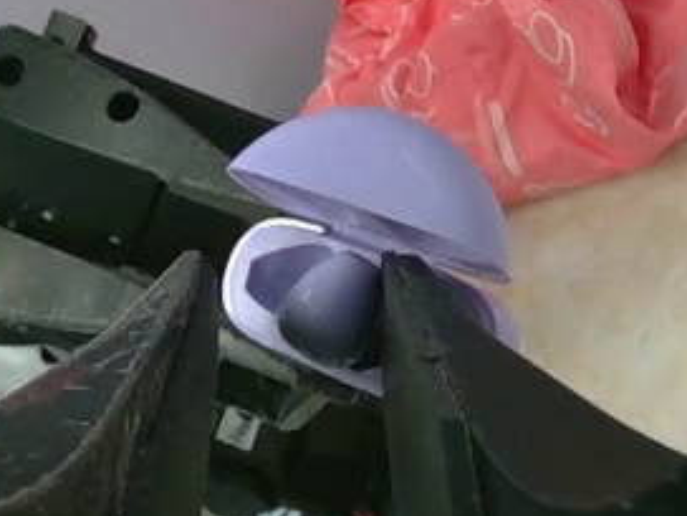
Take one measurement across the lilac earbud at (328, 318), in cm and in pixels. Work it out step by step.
Actual span ≈ 1.6 cm
Opposite edges: (326, 366), (332, 257)
Span in the image = √((332 − 326)² + (366 − 257)²) = 109 px
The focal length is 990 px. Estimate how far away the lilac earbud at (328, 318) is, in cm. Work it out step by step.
Distance from the camera = focal length × actual span ÷ span in the image = 990 × 1.6 ÷ 109 = 14.5 cm
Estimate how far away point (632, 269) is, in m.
0.482
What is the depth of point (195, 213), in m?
0.222
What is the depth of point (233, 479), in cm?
45.8
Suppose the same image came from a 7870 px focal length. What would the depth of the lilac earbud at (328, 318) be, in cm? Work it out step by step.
Distance from the camera = focal length × actual span ÷ span in the image = 7870 × 1.6 ÷ 109 = 115.5 cm
